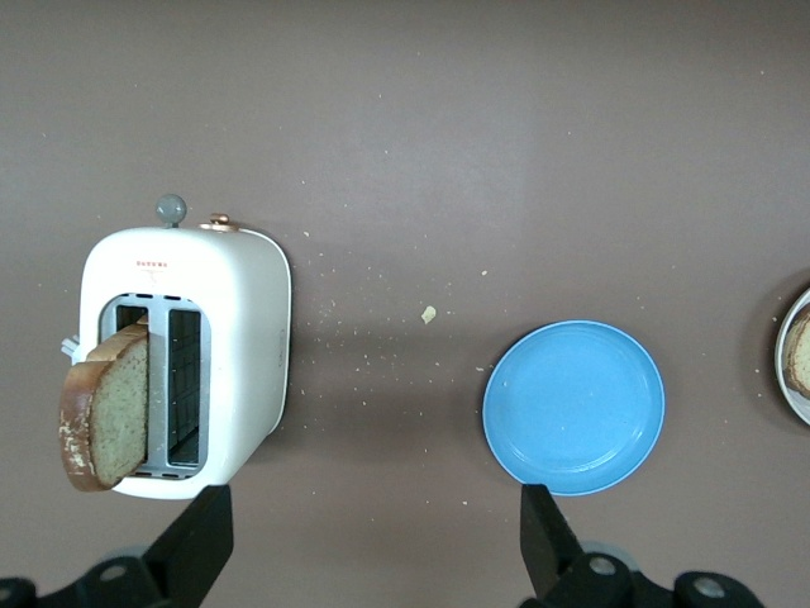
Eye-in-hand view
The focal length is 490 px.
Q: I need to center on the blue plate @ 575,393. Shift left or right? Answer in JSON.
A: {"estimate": "right"}
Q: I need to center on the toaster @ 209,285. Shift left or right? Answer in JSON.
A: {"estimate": "left"}
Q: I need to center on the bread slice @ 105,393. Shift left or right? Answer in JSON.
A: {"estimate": "left"}
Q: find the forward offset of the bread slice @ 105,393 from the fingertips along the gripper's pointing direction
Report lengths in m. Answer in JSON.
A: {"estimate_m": 0.168}
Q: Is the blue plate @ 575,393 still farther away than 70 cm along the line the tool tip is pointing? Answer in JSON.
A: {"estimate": false}
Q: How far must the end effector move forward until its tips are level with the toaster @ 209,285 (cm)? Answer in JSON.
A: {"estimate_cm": 21.5}
